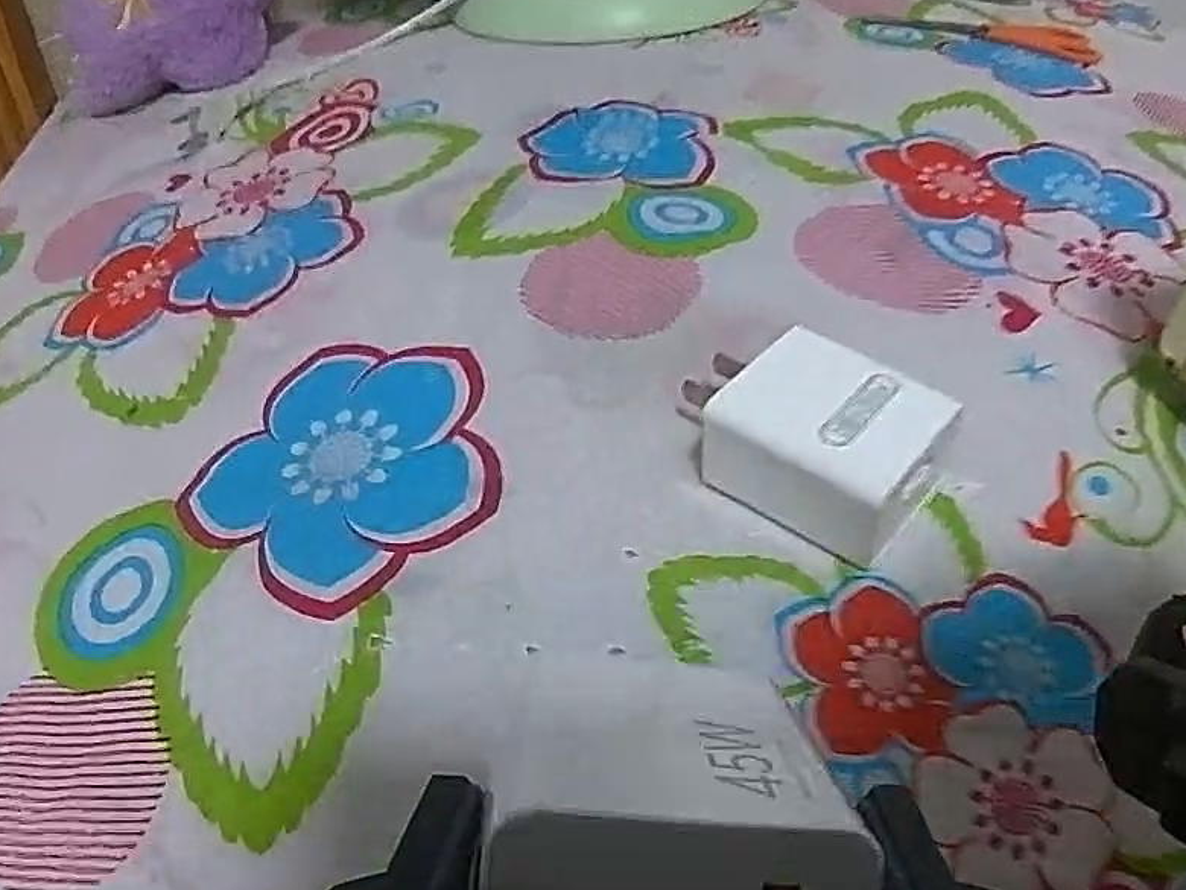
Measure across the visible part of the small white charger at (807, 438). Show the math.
Actual span: about 4.4 cm
Edges: (767, 516), (853, 350)
Span in pixels = sqrt((853 - 767)^2 + (516 - 350)^2) = 187 px
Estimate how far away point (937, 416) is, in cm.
19.7
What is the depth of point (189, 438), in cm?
23.9
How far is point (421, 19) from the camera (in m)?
0.434
